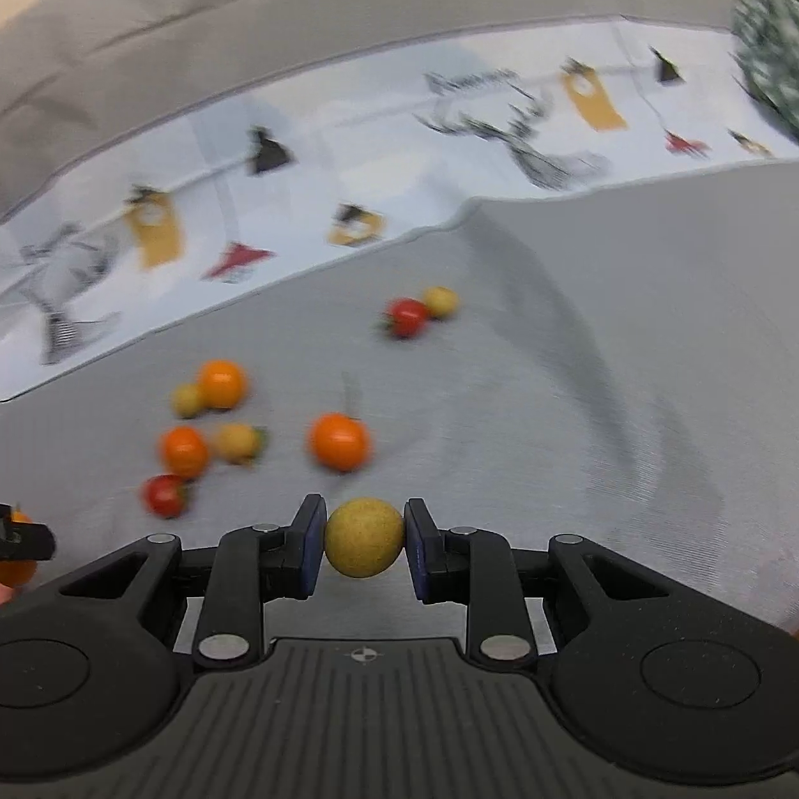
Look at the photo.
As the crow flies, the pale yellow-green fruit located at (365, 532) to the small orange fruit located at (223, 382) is 25.0cm.
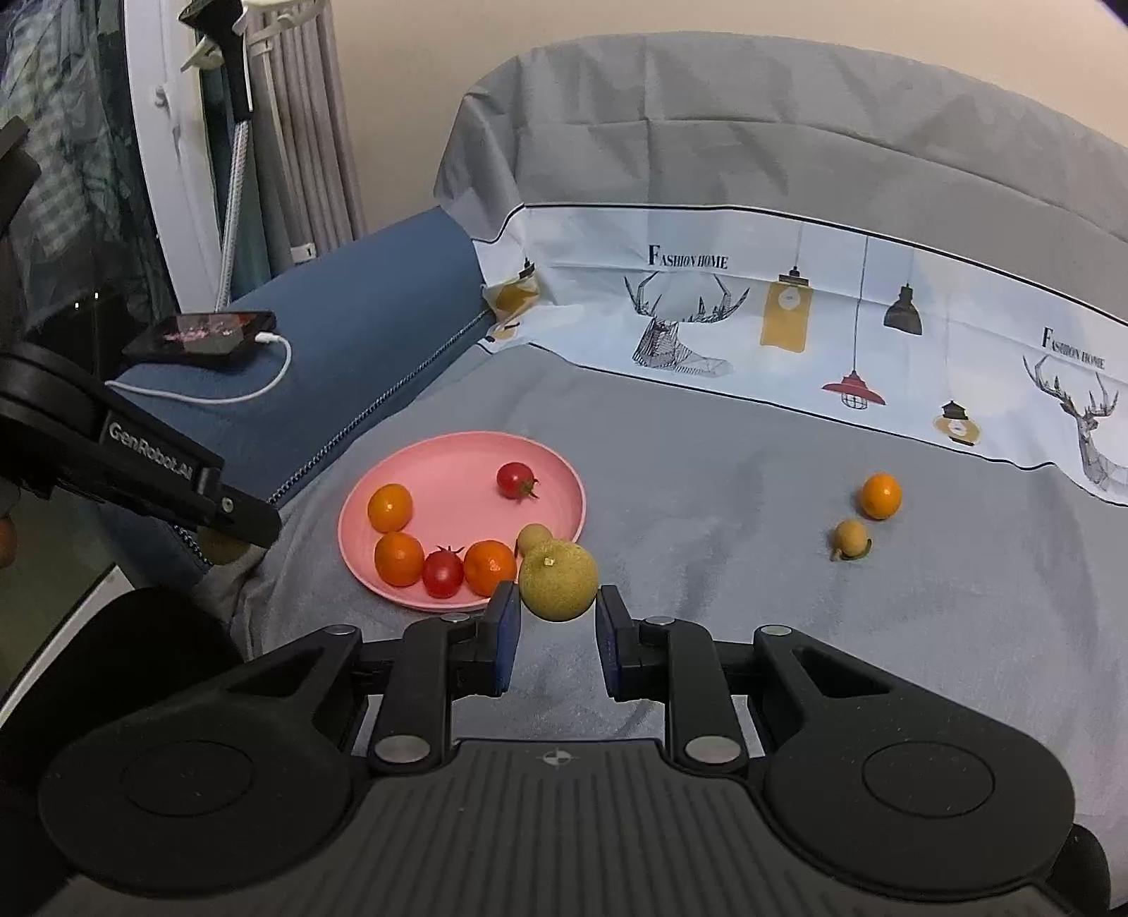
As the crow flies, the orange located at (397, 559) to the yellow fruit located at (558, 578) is 25.1cm.
